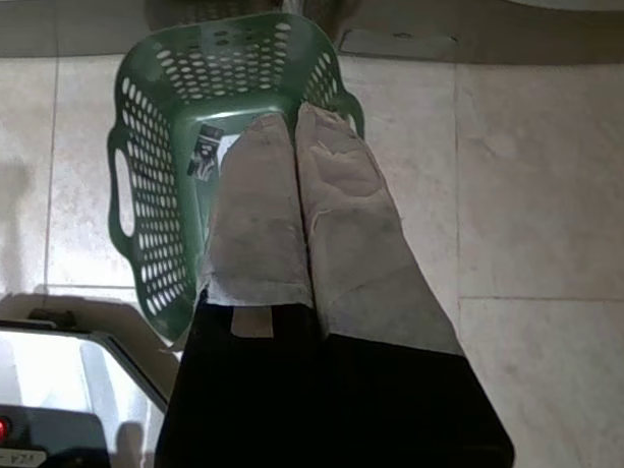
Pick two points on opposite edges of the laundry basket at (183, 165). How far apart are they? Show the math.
Actual span ≈ 36.5 cm
Opposite edges: (115, 246), (308, 19)
Span in pixels = sqrt((308 - 115)^2 + (246 - 19)^2) = 298 px
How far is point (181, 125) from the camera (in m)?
1.093
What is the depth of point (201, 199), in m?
1.078
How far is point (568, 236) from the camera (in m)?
1.056
